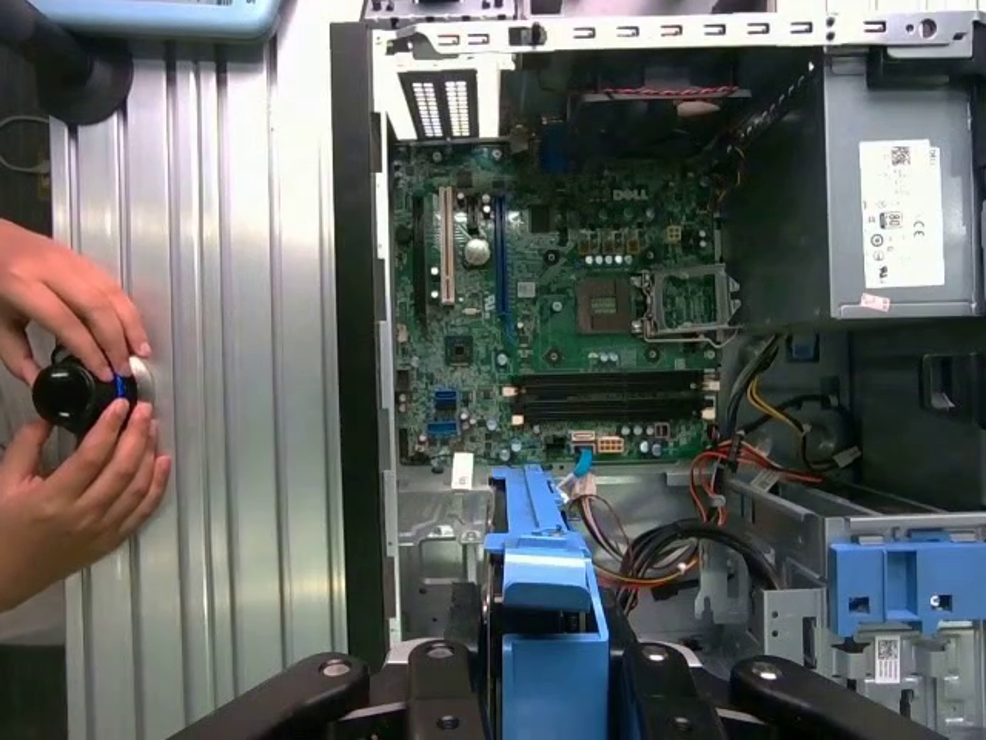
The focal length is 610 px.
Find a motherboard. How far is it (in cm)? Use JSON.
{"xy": [563, 312], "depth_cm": 46.1}
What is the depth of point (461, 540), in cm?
32.4
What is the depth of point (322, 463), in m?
0.480
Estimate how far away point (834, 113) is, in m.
0.319
